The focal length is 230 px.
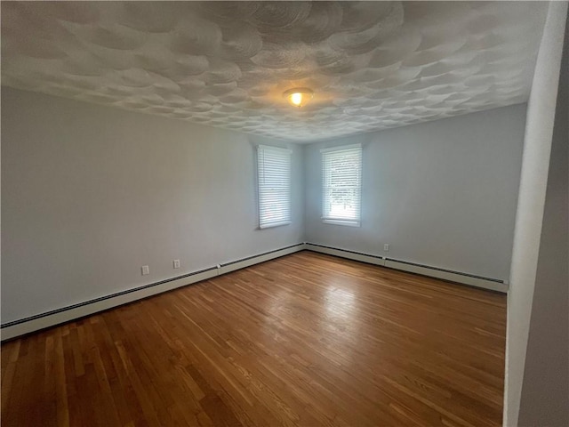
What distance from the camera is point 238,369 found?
71.4 inches

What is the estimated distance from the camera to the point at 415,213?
362 cm

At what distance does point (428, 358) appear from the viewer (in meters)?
1.90

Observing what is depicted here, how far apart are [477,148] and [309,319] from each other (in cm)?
303

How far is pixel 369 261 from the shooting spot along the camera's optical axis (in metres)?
4.18

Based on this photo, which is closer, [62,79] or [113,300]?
[62,79]

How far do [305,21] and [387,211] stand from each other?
10.7 ft

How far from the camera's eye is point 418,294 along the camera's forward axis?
2.99m

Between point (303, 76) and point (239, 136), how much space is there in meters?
2.16

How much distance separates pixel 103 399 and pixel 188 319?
97cm

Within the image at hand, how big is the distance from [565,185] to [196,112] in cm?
313

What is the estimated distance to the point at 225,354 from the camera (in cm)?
199

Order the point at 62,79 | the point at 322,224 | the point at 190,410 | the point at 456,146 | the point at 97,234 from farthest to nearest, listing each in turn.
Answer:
the point at 322,224
the point at 456,146
the point at 97,234
the point at 62,79
the point at 190,410

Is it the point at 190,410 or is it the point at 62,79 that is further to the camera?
the point at 62,79

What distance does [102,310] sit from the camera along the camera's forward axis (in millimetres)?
2723

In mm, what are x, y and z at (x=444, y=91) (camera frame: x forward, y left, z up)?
(2311, -1583, 1213)

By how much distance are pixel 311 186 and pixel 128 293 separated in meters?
3.66

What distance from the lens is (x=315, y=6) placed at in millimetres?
1191

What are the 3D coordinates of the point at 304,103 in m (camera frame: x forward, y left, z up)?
(2.52, -0.22, 1.19)

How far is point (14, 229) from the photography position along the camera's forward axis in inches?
86.4

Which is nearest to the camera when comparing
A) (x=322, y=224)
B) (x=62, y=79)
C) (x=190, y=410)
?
(x=190, y=410)

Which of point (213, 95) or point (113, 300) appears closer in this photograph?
point (213, 95)

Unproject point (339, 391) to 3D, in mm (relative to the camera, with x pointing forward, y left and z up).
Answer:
(1604, -376, -1227)
